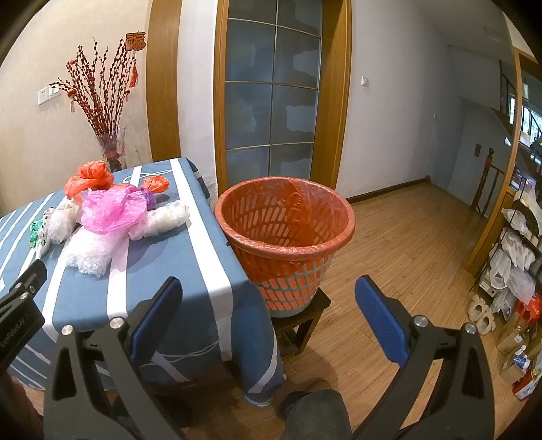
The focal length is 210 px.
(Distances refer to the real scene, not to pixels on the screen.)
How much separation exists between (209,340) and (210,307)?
8.8 centimetres

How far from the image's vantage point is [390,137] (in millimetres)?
1850

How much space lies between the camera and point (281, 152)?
1667mm

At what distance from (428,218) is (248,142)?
209.0cm

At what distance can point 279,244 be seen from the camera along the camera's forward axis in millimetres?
599

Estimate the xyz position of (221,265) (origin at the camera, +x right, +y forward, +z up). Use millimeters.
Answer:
(-60, 253, -55)

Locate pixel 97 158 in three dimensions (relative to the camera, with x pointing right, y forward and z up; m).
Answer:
(-0.895, 0.771, 0.328)

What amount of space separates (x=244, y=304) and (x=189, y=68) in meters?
1.095

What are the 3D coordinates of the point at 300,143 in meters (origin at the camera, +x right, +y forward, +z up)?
(0.269, 1.703, 0.674)

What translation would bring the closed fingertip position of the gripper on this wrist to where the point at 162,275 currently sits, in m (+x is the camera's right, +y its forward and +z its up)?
(-0.135, 0.099, -0.031)

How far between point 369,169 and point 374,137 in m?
0.342

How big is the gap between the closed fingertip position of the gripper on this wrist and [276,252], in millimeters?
167

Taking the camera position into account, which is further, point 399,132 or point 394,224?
point 399,132

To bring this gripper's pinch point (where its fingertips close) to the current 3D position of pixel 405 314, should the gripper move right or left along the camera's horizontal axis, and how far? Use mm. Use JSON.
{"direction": "right", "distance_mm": 56}

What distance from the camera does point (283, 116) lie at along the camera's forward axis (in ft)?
4.915

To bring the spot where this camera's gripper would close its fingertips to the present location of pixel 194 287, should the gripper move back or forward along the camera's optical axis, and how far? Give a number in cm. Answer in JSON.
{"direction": "forward", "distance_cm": 9.0}

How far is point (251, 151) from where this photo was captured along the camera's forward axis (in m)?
1.537

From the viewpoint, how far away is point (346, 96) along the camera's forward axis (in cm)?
130.3

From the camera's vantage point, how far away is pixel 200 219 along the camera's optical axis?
0.336 metres

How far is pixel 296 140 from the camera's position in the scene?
1.673m

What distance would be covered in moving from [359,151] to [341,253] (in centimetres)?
97.7

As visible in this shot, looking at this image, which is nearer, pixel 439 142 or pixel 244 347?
pixel 244 347

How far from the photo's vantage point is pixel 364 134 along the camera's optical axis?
5.377 feet

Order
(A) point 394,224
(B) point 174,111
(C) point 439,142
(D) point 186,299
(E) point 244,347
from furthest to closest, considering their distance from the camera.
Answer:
(C) point 439,142, (A) point 394,224, (B) point 174,111, (E) point 244,347, (D) point 186,299

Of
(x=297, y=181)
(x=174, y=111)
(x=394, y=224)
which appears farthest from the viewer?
(x=394, y=224)

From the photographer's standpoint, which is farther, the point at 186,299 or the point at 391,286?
the point at 391,286

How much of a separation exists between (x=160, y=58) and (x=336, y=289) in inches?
61.68
